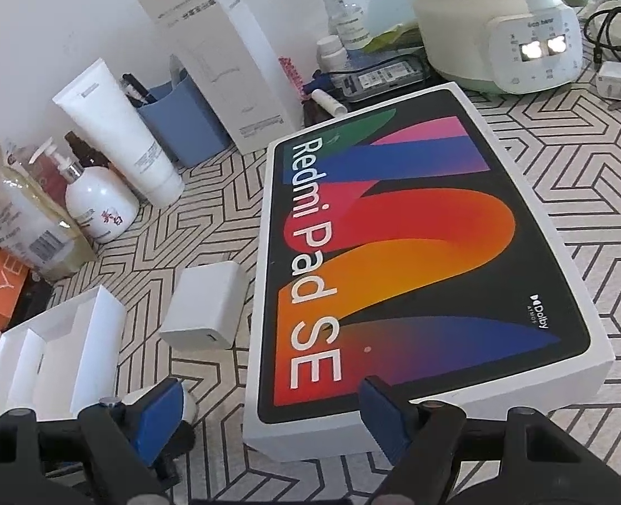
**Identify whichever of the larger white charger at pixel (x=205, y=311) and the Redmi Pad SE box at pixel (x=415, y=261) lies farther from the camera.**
The larger white charger lies farther out.

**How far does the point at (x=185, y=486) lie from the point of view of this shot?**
The point at (x=185, y=486) sits about 21.1 centimeters away.

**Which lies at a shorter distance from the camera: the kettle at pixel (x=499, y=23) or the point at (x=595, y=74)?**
Pretty sure it's the kettle at pixel (x=499, y=23).

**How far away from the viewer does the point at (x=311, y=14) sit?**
44.6 centimeters.

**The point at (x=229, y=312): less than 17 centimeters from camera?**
nope

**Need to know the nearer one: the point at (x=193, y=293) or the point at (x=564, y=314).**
That's the point at (x=564, y=314).

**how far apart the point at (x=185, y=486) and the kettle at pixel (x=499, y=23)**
Looks like 40.0 centimeters.

